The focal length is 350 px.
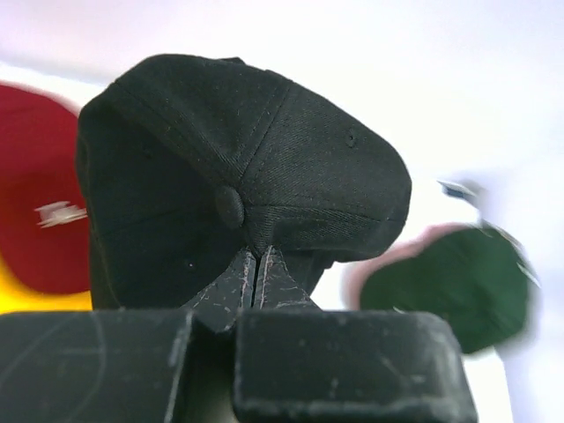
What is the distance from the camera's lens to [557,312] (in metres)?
0.708

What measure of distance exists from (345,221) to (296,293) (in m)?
0.071

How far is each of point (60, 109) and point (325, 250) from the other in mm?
370

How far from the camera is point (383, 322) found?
34mm

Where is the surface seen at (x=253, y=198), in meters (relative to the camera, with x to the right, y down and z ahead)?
(-0.008, -0.006, 0.132)

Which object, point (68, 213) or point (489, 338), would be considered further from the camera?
point (489, 338)

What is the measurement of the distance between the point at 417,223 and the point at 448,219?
0.113m

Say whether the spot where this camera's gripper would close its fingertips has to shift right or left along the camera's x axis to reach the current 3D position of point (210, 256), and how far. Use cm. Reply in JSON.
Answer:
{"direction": "left", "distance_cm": 2.3}

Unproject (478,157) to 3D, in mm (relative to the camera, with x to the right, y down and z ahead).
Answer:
(475, -134, 800)

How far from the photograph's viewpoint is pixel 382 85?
0.558 m

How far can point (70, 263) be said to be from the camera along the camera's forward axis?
0.411 meters

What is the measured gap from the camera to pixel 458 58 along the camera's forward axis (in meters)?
0.502

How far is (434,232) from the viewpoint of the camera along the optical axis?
514mm

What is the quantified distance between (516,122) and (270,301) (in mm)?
770

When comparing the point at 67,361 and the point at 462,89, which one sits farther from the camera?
the point at 462,89

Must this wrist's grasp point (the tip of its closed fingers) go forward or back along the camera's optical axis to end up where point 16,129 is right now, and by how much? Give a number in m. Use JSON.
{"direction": "forward", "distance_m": 0.183}

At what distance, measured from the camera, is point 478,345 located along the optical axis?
1.545 feet

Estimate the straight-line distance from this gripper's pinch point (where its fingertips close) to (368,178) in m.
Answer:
0.063

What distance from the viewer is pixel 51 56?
470 mm

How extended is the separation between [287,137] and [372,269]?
0.480 m

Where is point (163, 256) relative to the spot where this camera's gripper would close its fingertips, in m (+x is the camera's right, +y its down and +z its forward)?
(-0.046, 0.003, 0.010)

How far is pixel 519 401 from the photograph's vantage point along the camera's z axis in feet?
2.425

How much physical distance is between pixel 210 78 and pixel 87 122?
7.0cm

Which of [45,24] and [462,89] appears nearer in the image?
[45,24]

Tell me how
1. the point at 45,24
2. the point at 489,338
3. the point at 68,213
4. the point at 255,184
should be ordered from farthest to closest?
the point at 489,338, the point at 45,24, the point at 68,213, the point at 255,184

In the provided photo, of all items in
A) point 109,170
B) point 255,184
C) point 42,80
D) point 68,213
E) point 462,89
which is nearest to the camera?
point 255,184

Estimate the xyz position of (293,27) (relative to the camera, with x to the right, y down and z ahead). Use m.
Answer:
(0.024, -0.243, 0.446)
